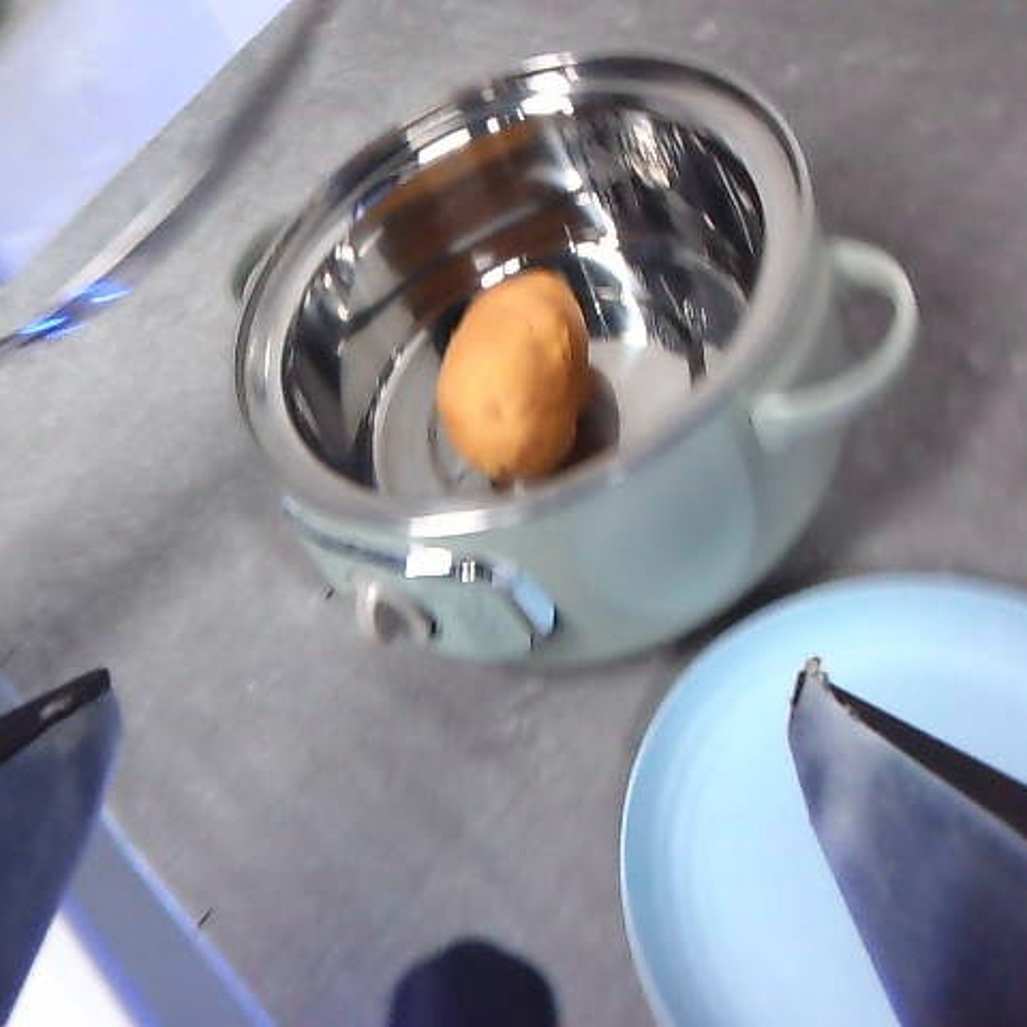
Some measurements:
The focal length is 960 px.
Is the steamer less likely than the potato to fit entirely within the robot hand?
yes
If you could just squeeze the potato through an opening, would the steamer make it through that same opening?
no
